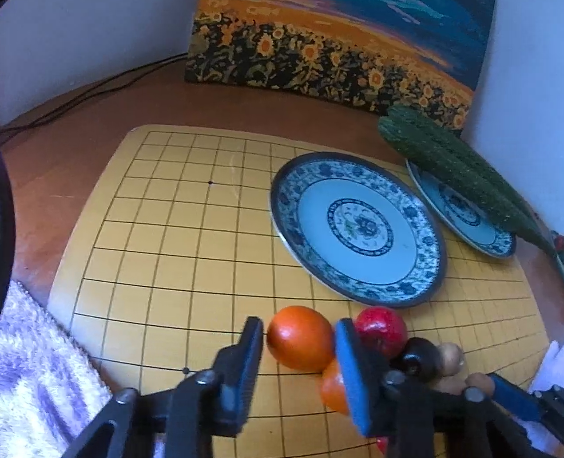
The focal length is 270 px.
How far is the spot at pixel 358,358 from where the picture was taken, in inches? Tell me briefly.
The spot at pixel 358,358 sits 3.3 inches from the camera.
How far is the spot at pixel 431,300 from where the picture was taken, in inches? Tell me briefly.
The spot at pixel 431,300 sits 7.0 inches from the camera.
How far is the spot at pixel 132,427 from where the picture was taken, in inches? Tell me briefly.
The spot at pixel 132,427 sits 2.0 inches from the camera.
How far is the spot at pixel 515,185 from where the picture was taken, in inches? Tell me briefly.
The spot at pixel 515,185 sits 16.8 inches from the camera.
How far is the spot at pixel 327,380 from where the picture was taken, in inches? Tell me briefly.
The spot at pixel 327,380 sits 4.4 inches from the camera.
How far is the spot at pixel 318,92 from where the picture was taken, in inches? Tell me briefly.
The spot at pixel 318,92 sits 14.2 inches from the camera.
